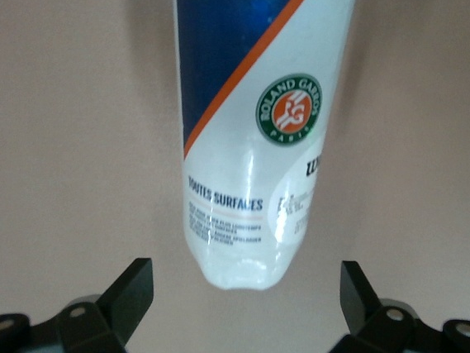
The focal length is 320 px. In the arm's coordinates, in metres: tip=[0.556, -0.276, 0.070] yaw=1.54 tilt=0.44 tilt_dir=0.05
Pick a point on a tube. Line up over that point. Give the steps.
Tube: pixel (263, 21)
Where the gripper would land: (246, 268)
Offset right in the image: about 0.012 m
Offset up in the image: about 0.122 m
Image right, in the arm's axes = (cos(yaw), sin(yaw)) = (cos(1.54), sin(1.54)) = (0.031, 1.000)
Image up, in the arm's axes = (-sin(yaw), cos(yaw)) = (-1.000, 0.031)
Move = offset right * image right + offset up * image up = 0.012 * (0.031, 1.000) + 0.122 * (-1.000, 0.031) = (-0.122, 0.016) m
New position = tip + move = (0.556, -0.276) + (-0.122, 0.016) = (0.434, -0.260) m
Length of the move = sqrt((-0.122)^2 + 0.016^2) = 0.123 m
Already lined up (within 0.02 m)? 0.123 >= 0.02, so no
